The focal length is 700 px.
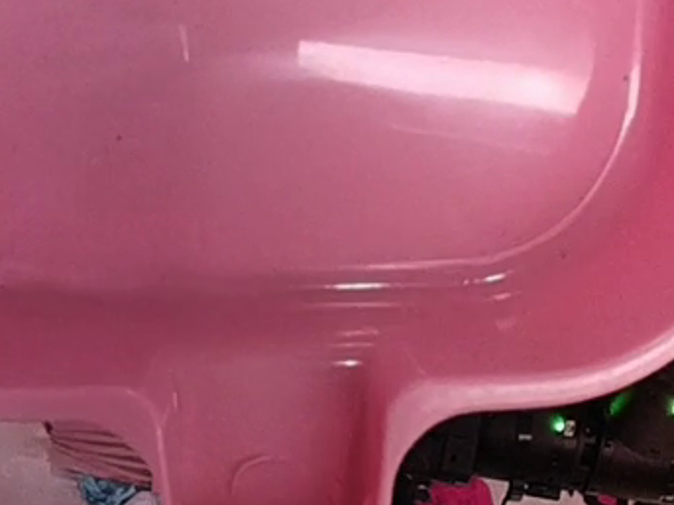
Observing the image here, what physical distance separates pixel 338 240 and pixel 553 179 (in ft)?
0.117

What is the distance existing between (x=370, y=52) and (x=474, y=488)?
372 millimetres

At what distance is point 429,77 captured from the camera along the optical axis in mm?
105

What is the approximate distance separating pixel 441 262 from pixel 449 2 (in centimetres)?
4.1

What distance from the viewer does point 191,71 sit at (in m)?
0.102

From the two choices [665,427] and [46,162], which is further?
[665,427]

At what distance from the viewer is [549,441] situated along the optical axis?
0.288m

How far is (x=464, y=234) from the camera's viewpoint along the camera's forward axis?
0.106 meters

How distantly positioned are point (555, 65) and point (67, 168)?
79mm

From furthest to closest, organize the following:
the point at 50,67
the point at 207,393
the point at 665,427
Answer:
the point at 665,427
the point at 50,67
the point at 207,393

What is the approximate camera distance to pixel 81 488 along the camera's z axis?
356 mm

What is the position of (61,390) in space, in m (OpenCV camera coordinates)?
(-0.029, 0.015, 0.069)

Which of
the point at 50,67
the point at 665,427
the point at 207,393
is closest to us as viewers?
the point at 207,393

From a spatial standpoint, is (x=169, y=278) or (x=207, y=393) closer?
(x=207, y=393)

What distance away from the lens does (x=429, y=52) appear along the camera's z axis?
0.105m

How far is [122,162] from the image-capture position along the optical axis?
0.101 m

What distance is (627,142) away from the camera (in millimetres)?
106

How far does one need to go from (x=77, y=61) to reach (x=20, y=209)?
25 millimetres

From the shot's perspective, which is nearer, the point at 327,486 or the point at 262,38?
the point at 327,486

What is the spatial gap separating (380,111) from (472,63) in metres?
0.017

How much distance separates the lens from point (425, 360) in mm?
79

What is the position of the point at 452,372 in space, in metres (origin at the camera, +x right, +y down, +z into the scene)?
(0.013, 0.014, 0.077)

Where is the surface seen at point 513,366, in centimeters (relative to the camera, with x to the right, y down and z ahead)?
(2.1, 1.3, 7.9)
